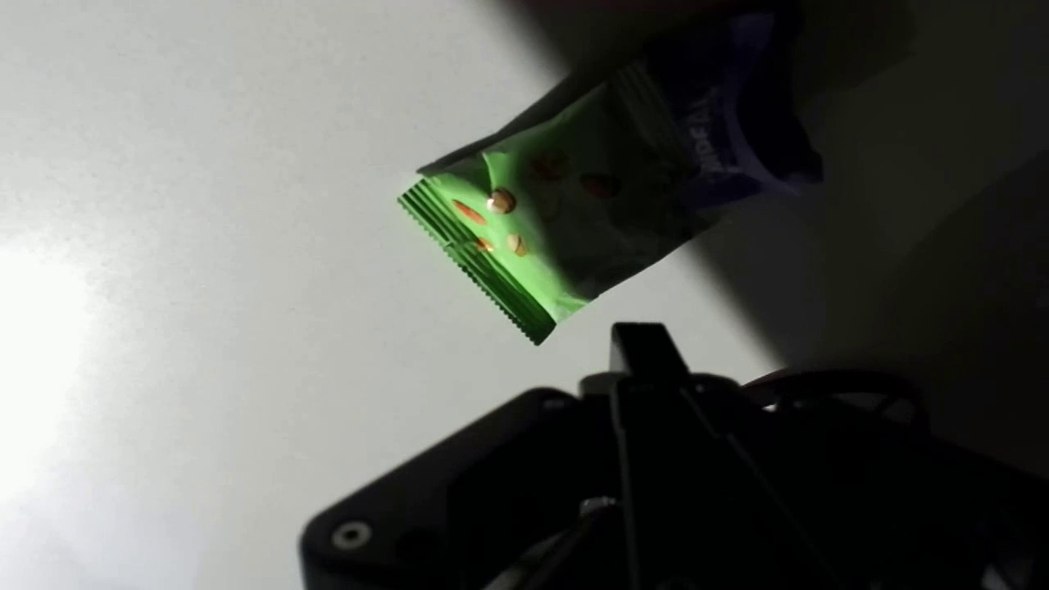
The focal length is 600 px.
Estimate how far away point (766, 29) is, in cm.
17.7
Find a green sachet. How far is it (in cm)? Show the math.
Location: (551, 214)
Endpoints: (464, 270), (679, 143)
Span in the image = √((679 - 464)² + (270 - 143)²) = 250 px
Actual span ≈ 9.6 cm
Distance = focal length × actual span / span in the image = 600 × 9.6 / 250 = 23.0 cm
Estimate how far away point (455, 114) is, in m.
0.208
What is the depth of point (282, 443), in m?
0.355
